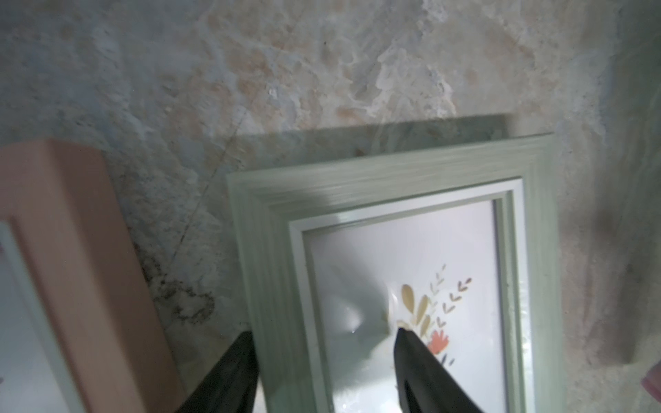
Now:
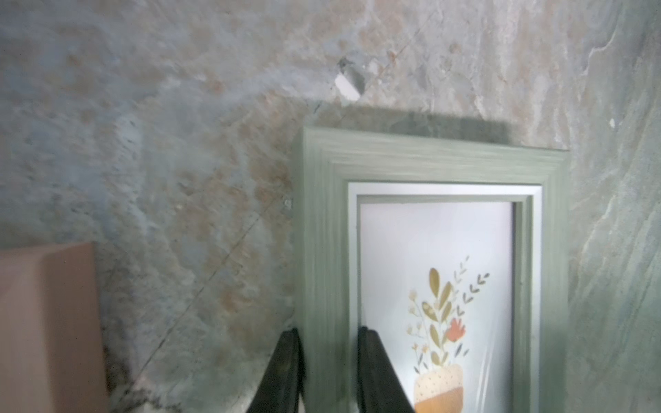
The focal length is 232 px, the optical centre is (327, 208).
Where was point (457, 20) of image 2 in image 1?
out of view
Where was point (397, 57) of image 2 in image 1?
out of view
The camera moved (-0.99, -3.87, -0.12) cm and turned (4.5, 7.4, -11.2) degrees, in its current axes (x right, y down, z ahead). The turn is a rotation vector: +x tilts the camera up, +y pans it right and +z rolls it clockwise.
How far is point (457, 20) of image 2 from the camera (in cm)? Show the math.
In image 1: out of view, so can't triangulate
Estimated depth ≈ 11.8 cm
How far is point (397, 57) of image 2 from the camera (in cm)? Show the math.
In image 1: out of view, so can't triangulate
Estimated depth ≈ 10.7 cm
